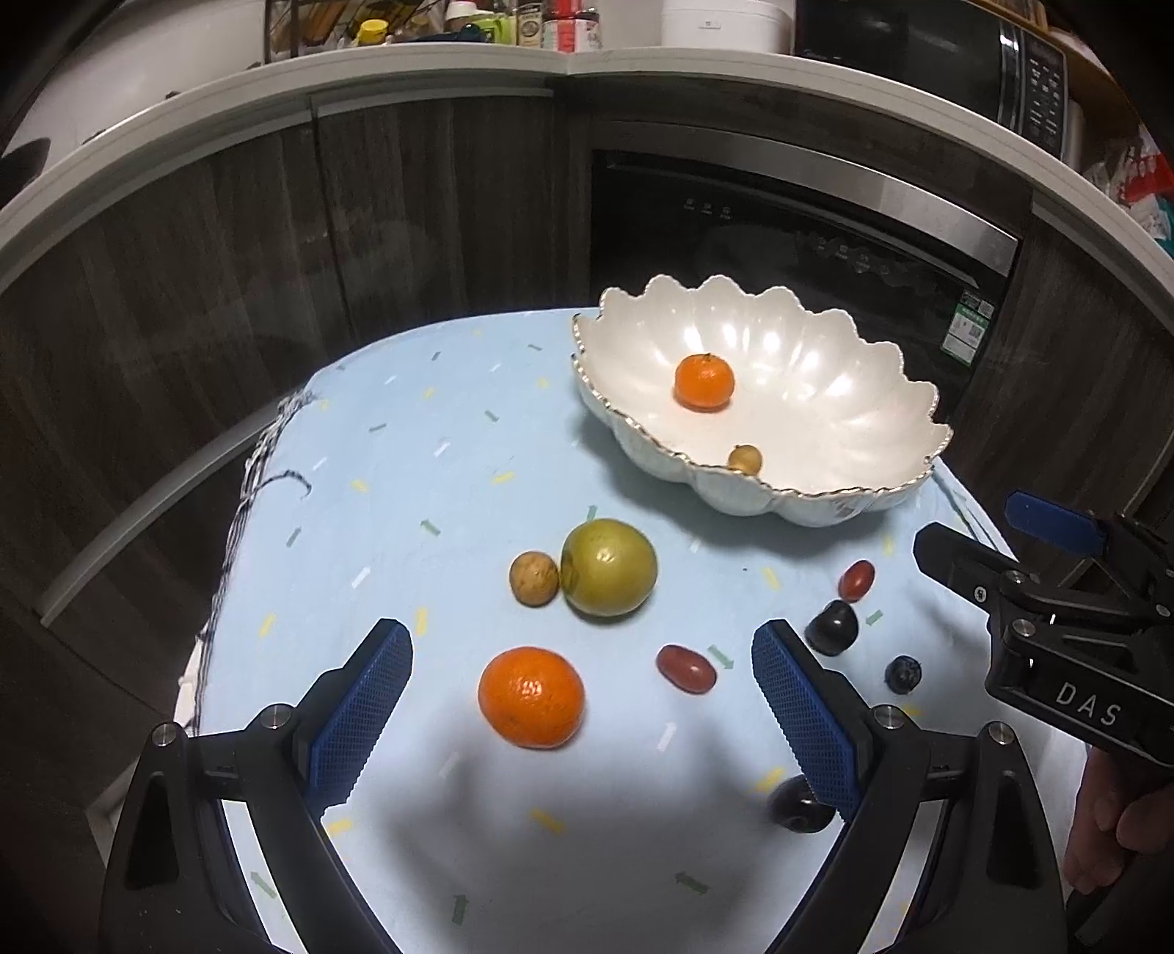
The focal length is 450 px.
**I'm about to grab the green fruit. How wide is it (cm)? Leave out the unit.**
4.5

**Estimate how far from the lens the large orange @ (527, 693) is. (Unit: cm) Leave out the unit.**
16.0

